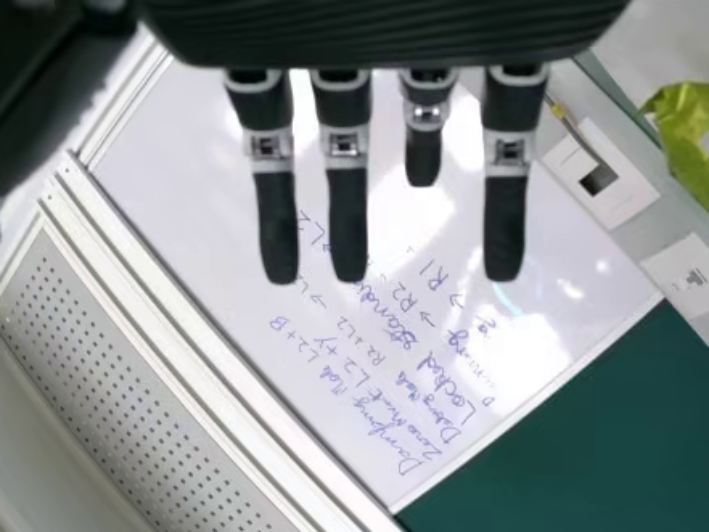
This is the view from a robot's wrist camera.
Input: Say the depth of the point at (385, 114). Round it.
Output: 27 inches
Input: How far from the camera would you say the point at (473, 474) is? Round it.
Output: 29 inches
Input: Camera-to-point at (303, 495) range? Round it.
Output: 31 inches
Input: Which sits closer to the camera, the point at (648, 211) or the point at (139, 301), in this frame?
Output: the point at (648, 211)
